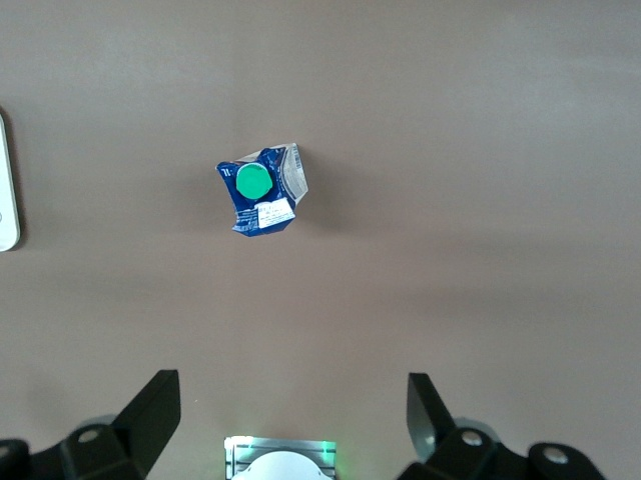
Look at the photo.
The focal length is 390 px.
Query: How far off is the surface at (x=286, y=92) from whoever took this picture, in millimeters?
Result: 526 millimeters
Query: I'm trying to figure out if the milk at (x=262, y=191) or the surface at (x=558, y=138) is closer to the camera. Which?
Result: The milk at (x=262, y=191)
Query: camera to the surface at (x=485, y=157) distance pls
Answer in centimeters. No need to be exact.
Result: 55 centimeters
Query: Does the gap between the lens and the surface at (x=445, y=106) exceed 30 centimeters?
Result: Yes
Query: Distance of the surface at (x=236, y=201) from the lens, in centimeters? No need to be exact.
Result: 37 centimeters
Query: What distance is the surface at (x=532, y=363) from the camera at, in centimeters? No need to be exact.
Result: 63 centimeters
